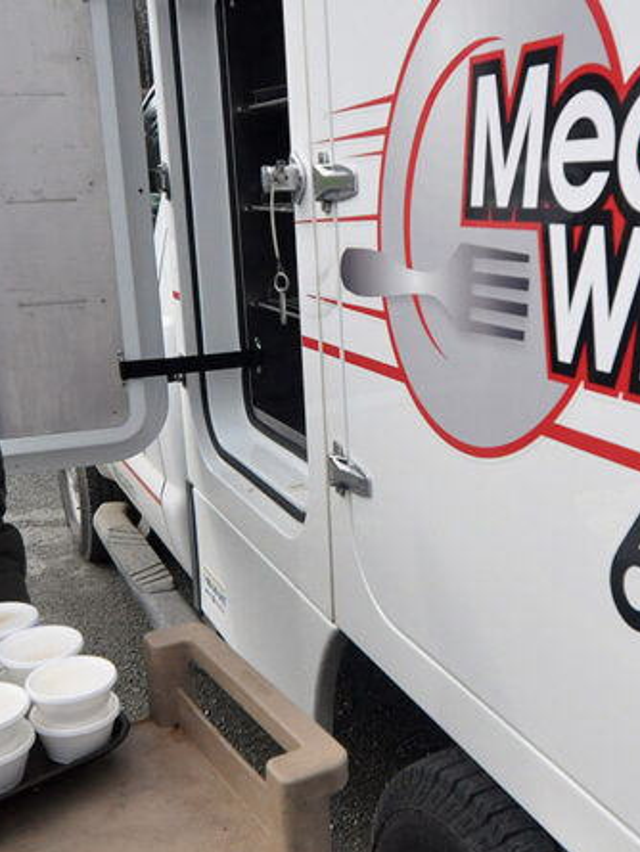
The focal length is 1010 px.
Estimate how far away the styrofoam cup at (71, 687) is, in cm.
126.2
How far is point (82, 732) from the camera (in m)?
1.248
